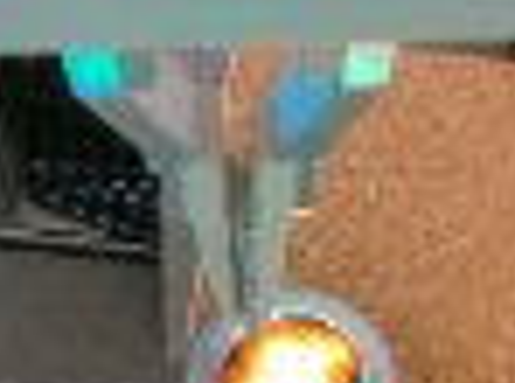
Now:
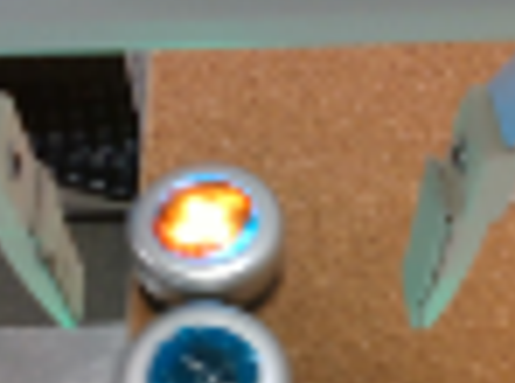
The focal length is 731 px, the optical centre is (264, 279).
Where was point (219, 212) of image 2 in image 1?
[315, 369]
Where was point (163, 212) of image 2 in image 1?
[237, 358]
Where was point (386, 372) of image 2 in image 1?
out of view
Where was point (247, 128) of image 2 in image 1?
[338, 235]
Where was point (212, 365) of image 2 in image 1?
out of view
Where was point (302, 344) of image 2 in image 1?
out of view
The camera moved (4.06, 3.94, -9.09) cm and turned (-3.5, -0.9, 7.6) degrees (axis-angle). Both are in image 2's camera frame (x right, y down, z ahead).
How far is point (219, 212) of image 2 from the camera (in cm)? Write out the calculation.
Match in image 1: (315, 369)
Lens distortion: small
With the camera's turn undone = (315, 369) rotated by (3.5, 0.9, -7.6) degrees = (335, 316)
Parallax in x = 335 − 219 = 116 px
Pixels from centre = 335 − 264 = 71 px
Depth = (focal length × move right − pixels from centre × move ahead) ÷ parallax = (731 × 4.06 − 71 × (-9.09)) ÷ 116 = (2967.86 − (-645.39)) ÷ 116 = 3613.25 ÷ 116 = 31.1 cm
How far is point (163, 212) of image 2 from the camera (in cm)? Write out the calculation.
Match in image 1: (237, 358)
Lens distortion: small
With the camera's turn undone = (237, 358) rotated by (3.5, 0.9, -7.6) degrees = (256, 315)
Parallax in y = 315 − 212 = 103 px
Pixels from centre = 315 − 279 = 36 px
Depth = (focal length × move down − pixels from centre × move ahead) ÷ parallax = (731 × 3.94 − 36 × (-9.09)) ÷ 103 = (2880.14 − (-327.24)) ÷ 103 = 3207.38 ÷ 103 = 31.1 cm
